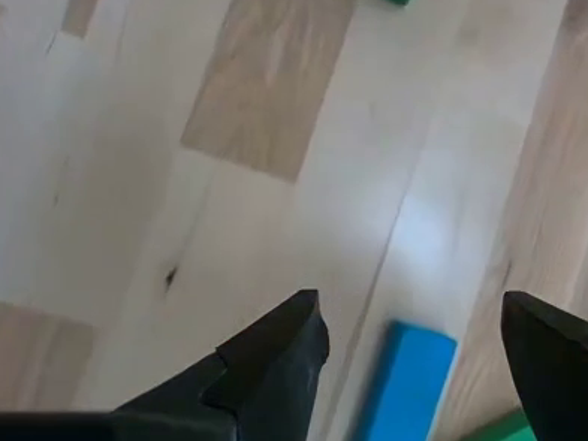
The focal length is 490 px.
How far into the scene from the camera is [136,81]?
0.19 meters

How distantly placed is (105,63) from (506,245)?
0.17m

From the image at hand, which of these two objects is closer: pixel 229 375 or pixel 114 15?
pixel 229 375

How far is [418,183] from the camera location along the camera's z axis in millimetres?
195

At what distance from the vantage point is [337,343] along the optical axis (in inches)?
7.58

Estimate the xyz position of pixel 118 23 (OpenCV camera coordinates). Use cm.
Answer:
(-6.4, -7.3, 19.2)

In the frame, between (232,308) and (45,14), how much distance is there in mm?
127

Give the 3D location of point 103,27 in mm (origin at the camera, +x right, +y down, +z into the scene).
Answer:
(-69, -71, 192)

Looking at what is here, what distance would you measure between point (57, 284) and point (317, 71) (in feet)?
0.41

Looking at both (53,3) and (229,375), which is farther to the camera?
(53,3)

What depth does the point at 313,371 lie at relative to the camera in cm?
9.6

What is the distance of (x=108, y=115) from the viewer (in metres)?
0.19

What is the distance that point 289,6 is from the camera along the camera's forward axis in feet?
0.64

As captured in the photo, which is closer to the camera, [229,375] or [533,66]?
[229,375]

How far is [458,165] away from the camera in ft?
0.64

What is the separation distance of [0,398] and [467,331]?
0.581 feet

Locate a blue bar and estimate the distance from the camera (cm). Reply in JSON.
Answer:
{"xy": [400, 404], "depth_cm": 17.8}

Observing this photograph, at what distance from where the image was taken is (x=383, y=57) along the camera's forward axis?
0.639ft
